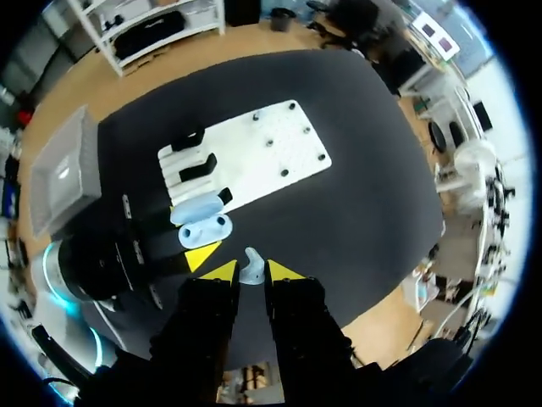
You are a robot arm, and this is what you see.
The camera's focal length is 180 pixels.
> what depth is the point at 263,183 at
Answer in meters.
0.303 m.
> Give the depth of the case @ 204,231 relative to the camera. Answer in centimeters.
15.2 cm.
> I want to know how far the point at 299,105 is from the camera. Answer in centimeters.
33.5 cm.
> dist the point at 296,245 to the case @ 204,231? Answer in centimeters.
19.2 cm.
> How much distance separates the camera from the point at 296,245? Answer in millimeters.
299 mm.
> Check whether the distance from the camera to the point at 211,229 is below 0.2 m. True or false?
True.
